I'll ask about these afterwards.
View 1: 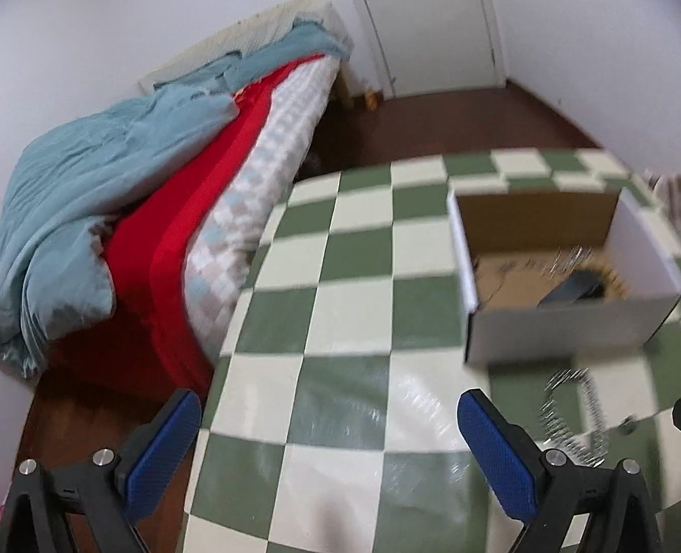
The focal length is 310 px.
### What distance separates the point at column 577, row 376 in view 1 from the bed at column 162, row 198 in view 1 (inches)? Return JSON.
{"value_in": 25.5}

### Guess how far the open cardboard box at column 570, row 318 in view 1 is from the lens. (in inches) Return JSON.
{"value_in": 6.2}

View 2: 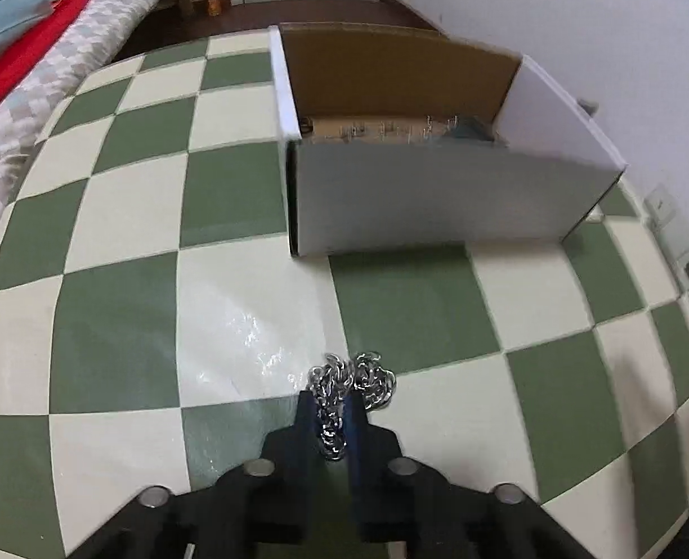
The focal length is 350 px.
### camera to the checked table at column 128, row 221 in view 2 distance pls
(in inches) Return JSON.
{"value_in": 6.7}

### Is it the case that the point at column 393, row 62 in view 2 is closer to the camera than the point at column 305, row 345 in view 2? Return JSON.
{"value": false}

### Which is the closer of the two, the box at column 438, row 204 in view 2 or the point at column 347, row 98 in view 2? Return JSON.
{"value": "box at column 438, row 204 in view 2"}

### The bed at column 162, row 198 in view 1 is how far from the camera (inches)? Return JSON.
{"value_in": 20.0}

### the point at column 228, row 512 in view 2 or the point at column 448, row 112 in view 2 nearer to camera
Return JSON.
{"value": "point at column 228, row 512 in view 2"}

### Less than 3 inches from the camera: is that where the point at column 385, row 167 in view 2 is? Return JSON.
{"value": false}

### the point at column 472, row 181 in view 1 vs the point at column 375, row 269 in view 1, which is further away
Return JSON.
{"value": "point at column 472, row 181 in view 1"}

